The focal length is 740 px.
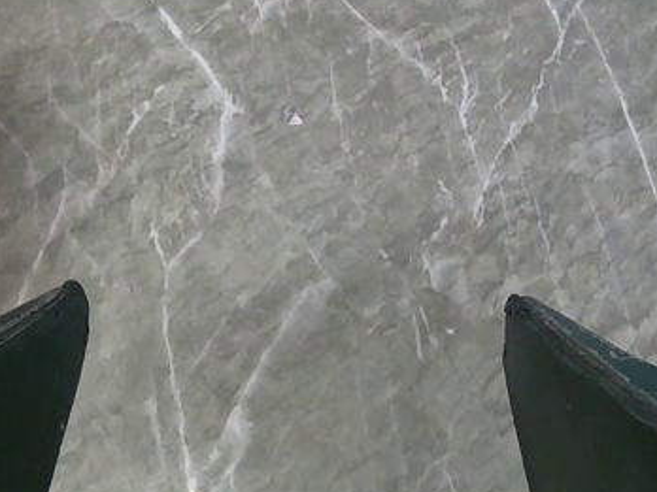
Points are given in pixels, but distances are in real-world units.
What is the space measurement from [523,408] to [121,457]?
0.270 m

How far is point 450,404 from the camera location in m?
0.379

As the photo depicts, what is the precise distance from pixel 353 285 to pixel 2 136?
22.7 centimetres

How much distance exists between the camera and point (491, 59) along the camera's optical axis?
48.1cm

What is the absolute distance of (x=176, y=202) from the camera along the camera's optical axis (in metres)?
0.421

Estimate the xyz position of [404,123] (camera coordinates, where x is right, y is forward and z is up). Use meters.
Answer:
(0.047, 0.454, 0.076)

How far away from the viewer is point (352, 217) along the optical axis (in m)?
0.423

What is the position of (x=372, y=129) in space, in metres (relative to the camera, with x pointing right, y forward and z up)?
(0.027, 0.452, 0.072)

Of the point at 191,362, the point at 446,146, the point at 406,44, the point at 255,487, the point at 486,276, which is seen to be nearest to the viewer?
the point at 255,487

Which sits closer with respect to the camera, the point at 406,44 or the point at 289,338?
the point at 289,338

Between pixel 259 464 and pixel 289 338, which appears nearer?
pixel 259 464

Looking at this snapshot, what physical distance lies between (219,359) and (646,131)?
0.298 meters

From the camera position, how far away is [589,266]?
1.371 ft

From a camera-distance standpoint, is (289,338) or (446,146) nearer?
(289,338)

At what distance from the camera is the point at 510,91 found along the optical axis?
0.470 m

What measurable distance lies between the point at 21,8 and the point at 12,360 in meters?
0.433

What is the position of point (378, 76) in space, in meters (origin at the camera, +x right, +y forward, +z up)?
(0.032, 0.470, 0.109)

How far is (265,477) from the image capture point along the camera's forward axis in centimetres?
35.8

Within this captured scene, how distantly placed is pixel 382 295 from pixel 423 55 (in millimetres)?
172

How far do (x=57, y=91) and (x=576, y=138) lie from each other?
0.323m

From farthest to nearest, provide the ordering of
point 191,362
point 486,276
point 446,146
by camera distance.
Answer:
point 446,146 → point 486,276 → point 191,362

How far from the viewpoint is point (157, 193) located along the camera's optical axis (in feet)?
1.389

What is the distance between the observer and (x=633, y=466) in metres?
0.088
